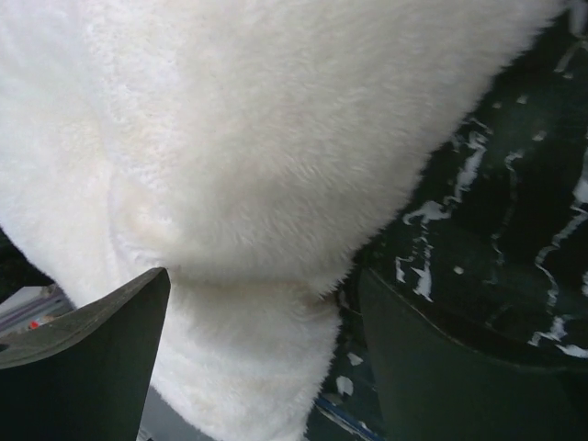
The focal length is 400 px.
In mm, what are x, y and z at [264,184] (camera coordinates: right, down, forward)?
(-9, -11, 121)

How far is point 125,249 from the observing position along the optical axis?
161 millimetres

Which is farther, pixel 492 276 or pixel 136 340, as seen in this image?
pixel 492 276

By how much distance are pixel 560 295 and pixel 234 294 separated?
128mm

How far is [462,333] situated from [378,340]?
1.66 inches

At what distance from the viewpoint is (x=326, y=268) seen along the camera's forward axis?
15.0 cm

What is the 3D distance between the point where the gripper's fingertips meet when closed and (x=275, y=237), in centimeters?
2.4

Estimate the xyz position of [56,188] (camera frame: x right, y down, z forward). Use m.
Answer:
(-0.148, -0.020, 0.236)

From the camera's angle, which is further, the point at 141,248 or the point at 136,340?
the point at 141,248

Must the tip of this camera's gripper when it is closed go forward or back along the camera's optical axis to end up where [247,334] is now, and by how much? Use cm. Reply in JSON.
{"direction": "forward", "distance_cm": 2.5}

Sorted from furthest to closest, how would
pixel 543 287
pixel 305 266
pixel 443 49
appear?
pixel 543 287 → pixel 305 266 → pixel 443 49

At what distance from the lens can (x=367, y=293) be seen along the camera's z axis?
141 mm

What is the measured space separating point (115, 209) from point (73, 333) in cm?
8.5

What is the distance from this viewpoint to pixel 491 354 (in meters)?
0.073

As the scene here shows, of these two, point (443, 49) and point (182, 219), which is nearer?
point (443, 49)

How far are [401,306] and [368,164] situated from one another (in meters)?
0.040

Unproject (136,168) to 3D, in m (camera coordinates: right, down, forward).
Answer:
(-0.055, -0.018, 0.136)

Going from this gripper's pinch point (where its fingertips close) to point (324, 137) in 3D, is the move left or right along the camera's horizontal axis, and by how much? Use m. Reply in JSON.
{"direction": "right", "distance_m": 0.020}

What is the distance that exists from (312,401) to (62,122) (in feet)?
0.701

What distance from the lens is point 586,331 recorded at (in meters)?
0.160

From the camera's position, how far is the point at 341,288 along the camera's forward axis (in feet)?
0.789

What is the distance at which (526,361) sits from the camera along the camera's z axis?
0.065 meters

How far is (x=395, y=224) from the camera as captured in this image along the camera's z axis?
0.654 ft

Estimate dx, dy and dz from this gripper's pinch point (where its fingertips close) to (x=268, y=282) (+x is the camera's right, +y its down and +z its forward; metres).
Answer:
(0.002, 0.002, 0.003)

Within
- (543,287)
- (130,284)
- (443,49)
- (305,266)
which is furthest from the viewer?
(543,287)

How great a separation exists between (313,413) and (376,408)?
6.4cm

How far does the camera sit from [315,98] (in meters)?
0.106
